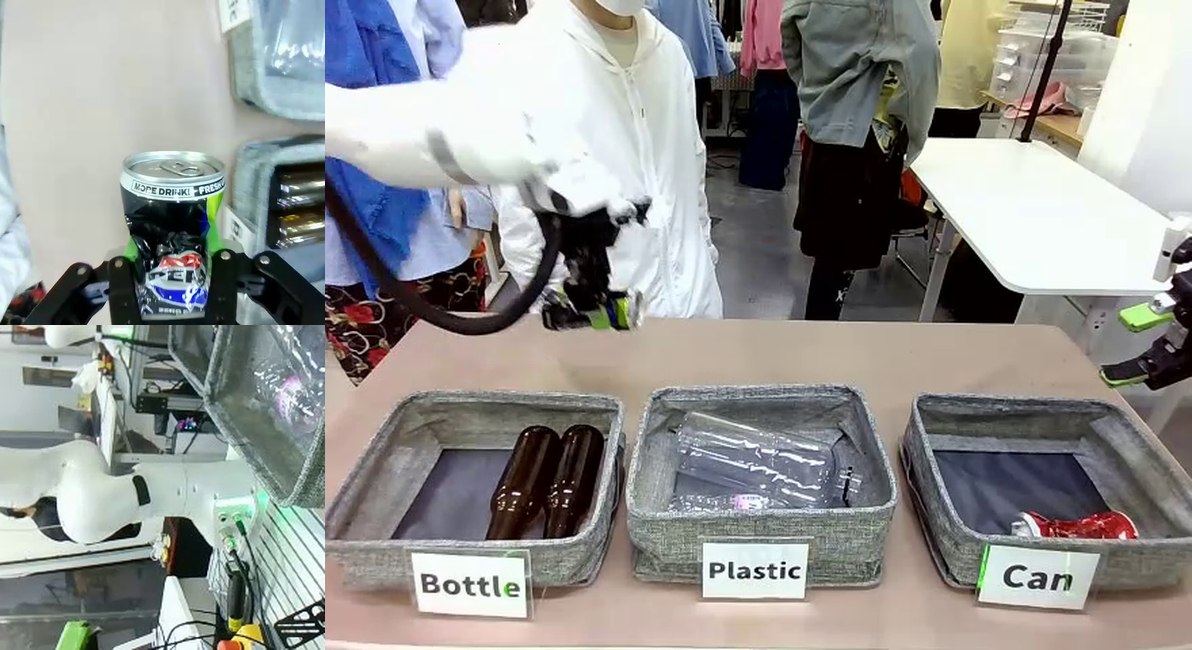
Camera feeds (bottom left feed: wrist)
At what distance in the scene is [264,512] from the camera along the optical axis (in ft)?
3.28

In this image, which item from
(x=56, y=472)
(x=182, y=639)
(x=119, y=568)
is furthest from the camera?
(x=119, y=568)

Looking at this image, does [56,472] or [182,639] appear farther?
[182,639]

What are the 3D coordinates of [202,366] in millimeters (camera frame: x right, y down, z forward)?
(63, -198, 827)

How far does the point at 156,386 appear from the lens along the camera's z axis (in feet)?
8.71

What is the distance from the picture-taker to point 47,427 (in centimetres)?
565.7

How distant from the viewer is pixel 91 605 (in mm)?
3991

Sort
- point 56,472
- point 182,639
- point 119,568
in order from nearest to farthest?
point 56,472, point 182,639, point 119,568

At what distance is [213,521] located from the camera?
3.427 feet

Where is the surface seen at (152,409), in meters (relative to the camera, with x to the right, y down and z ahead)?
(-0.054, -0.397, 2.605)

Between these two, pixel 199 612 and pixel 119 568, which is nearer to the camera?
pixel 199 612

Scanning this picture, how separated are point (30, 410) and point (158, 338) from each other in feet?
11.08

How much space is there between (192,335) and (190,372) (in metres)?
0.16

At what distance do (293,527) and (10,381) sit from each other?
5.03 metres

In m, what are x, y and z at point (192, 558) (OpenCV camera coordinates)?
(0.162, 0.394, 2.835)

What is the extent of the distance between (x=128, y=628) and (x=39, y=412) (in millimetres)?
2760

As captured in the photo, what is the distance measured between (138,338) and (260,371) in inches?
74.84

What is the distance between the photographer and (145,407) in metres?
2.60

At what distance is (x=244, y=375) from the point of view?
63.3 centimetres

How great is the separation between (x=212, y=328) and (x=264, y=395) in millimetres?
324

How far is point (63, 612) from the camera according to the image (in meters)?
3.85

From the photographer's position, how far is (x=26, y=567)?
3734 millimetres
